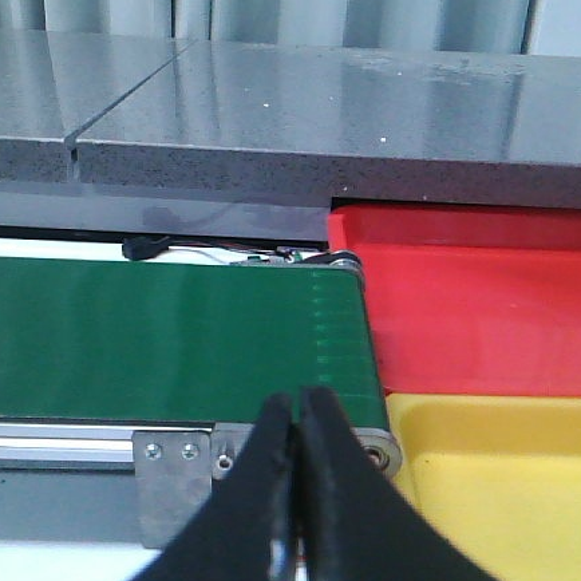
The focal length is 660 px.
1. How should the jaws travel relative to themselves to get to the yellow tray at (577,498) in millimeters? Number only. Use signs: + is right and down and forward.
[141, 161, 179]
2. from the fingertips, is the red tray at (493,299) under 700 millimetres away
Write 1 for yes and 0 for no.
1
